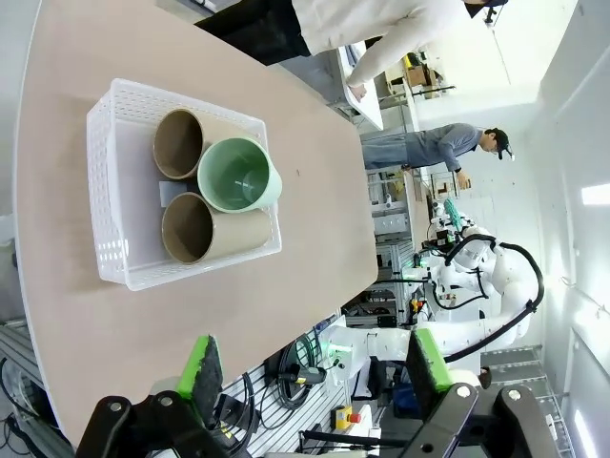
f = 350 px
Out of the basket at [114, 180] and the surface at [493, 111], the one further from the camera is the surface at [493, 111].
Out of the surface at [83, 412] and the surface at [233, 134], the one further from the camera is the surface at [233, 134].
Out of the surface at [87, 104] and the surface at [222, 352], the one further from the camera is the surface at [222, 352].
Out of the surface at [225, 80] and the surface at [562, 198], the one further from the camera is the surface at [562, 198].
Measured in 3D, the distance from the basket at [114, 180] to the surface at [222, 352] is 11.9 inches.
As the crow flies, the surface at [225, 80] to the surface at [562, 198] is 159.7 inches.
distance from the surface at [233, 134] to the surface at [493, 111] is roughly 170.6 inches
